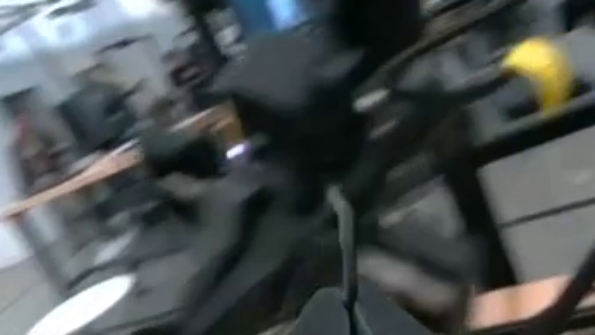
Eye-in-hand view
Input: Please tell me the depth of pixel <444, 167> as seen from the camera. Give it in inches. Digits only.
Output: 40.5
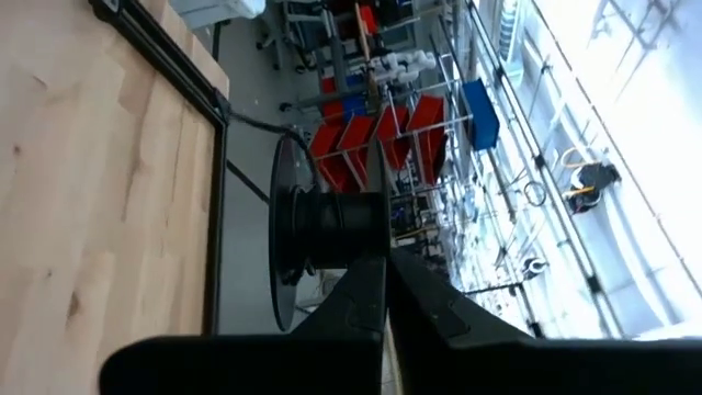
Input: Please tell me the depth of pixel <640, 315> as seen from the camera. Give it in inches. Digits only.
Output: 135.6
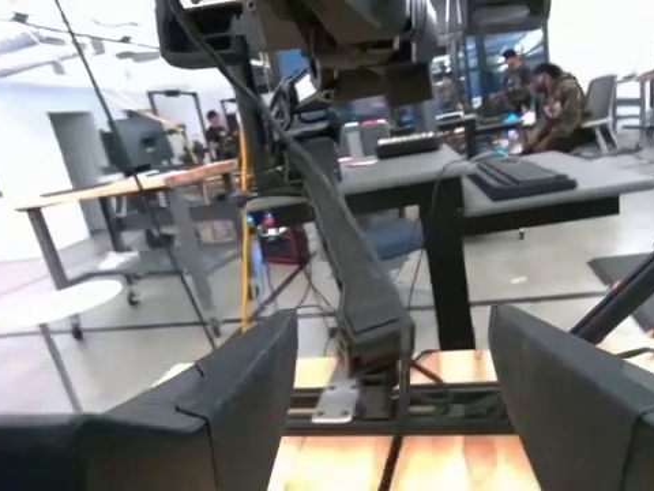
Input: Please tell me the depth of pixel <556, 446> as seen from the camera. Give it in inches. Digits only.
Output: 3.0
